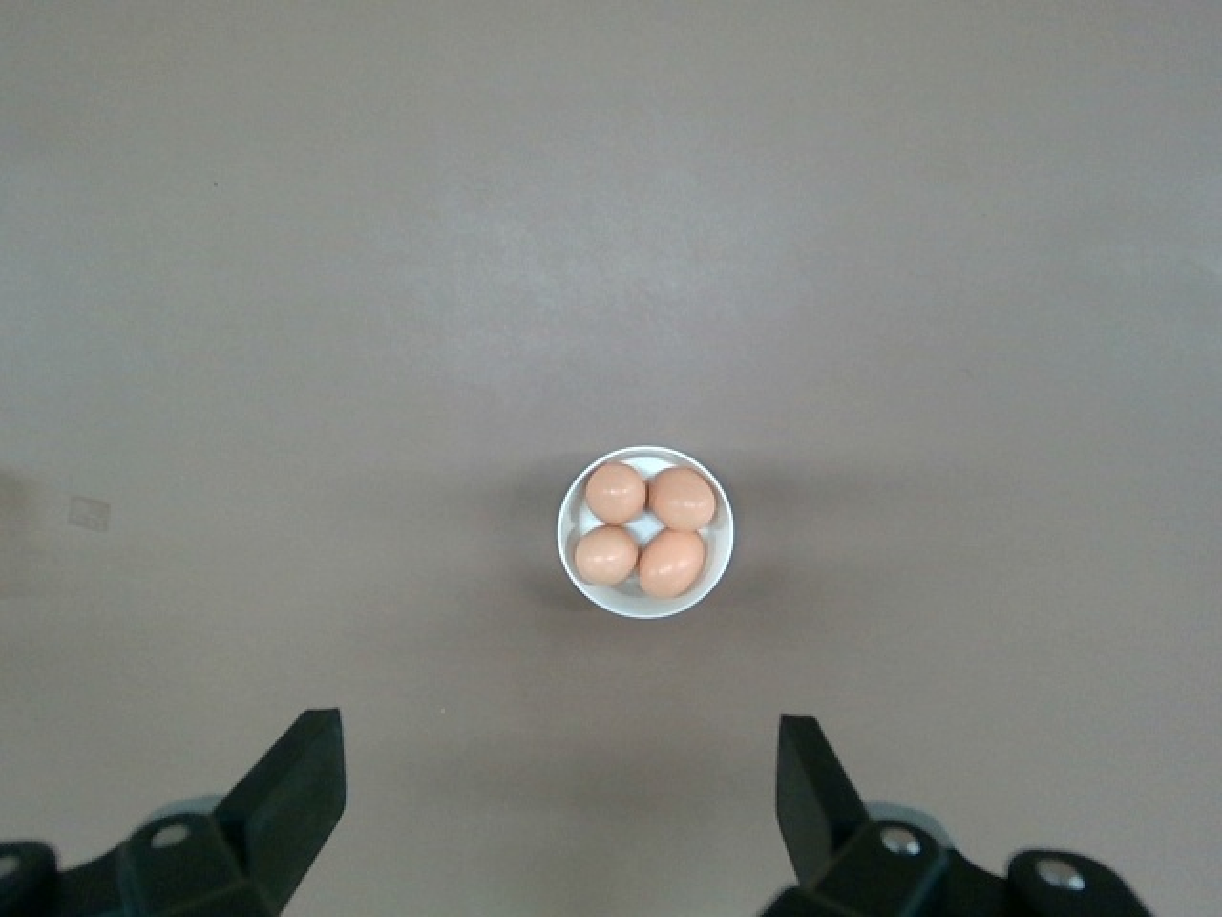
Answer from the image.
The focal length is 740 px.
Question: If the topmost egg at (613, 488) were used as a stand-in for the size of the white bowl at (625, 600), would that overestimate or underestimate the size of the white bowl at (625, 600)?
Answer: underestimate

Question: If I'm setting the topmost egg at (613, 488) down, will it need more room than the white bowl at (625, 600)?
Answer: no

